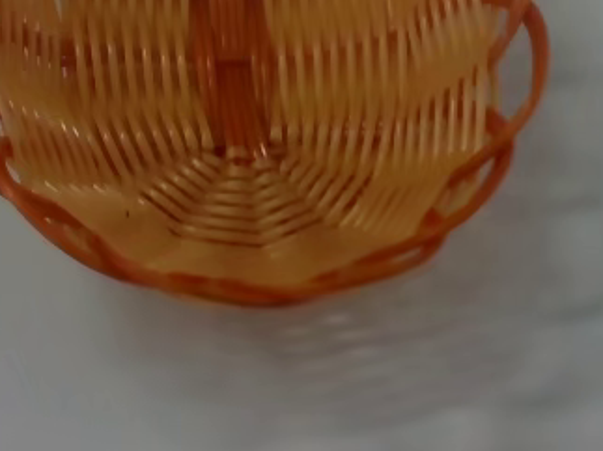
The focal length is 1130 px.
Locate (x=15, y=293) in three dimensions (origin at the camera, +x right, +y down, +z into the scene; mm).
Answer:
(-62, 15, 243)

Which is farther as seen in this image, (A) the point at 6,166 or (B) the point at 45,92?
(B) the point at 45,92

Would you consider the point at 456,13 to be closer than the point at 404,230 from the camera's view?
No

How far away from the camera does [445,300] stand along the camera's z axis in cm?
24.9

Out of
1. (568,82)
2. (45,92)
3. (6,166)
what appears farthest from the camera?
(568,82)

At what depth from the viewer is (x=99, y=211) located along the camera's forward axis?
22.2 centimetres

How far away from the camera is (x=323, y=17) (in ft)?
0.872

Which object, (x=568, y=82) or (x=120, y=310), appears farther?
(x=568, y=82)

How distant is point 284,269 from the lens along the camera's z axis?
21.6 centimetres

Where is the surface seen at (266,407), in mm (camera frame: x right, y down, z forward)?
(-7, 37, 236)

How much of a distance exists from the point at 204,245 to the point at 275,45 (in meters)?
0.057

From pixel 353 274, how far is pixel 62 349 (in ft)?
0.229

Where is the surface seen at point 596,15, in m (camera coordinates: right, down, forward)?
(0.074, -0.053, 0.286)

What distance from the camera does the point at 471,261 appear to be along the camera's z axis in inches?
10.00

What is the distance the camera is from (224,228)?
0.240m

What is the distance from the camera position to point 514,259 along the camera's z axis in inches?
10.03

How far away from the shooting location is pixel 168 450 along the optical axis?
231 millimetres

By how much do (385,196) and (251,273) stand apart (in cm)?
3.9

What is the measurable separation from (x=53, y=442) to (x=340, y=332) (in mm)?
64

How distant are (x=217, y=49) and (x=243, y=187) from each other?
37mm

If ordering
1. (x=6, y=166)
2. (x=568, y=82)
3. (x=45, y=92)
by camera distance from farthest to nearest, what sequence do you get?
1. (x=568, y=82)
2. (x=45, y=92)
3. (x=6, y=166)

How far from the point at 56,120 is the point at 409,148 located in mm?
75

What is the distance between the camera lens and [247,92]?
0.259 m
